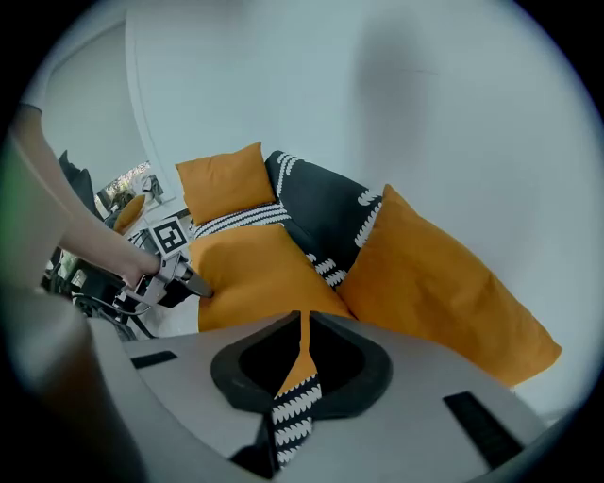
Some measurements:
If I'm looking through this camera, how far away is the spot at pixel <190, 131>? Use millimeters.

~972 mm

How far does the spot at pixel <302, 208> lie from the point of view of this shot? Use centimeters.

~68.8 cm

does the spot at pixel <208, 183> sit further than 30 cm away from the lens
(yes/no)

Yes

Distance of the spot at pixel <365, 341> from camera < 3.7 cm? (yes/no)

No

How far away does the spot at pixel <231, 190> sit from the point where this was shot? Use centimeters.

~74.2 cm

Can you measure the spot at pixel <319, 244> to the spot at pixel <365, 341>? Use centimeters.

~59.7 cm

